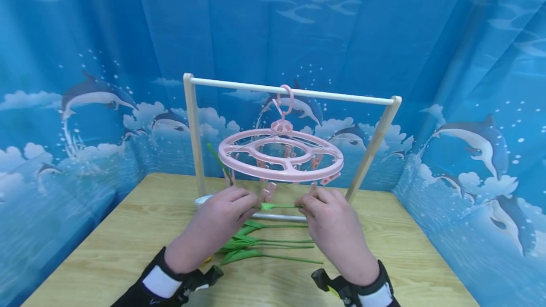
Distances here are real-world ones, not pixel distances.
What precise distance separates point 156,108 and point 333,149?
54.0 cm

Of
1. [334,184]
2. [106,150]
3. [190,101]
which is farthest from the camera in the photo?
[334,184]

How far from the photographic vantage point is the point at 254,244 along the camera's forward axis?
537mm

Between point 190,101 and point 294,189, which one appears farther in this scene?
point 294,189

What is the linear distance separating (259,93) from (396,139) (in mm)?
468

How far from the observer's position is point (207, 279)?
33.7cm

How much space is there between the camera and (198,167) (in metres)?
0.521

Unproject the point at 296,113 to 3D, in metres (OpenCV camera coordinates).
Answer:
(0.070, -0.135, 0.621)

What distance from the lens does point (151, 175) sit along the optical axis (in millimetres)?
779

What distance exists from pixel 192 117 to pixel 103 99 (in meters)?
0.284

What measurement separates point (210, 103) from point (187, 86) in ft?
0.715

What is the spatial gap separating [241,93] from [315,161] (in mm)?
306

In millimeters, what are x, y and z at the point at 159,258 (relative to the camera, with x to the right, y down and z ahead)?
(-174, 176, 307)

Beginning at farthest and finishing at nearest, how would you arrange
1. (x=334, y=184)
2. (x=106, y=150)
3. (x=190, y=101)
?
(x=334, y=184) → (x=106, y=150) → (x=190, y=101)

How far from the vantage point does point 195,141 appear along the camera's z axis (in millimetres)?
476

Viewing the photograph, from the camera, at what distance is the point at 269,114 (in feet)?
2.083

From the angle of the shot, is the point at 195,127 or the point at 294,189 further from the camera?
the point at 294,189

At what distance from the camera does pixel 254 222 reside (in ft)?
2.011

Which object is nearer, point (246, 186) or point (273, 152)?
point (273, 152)

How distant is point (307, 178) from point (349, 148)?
0.361m

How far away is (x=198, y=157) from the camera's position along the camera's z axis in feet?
1.655

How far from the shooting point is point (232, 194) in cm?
34.5

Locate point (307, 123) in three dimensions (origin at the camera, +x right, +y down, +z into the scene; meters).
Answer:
(0.108, -0.107, 0.645)
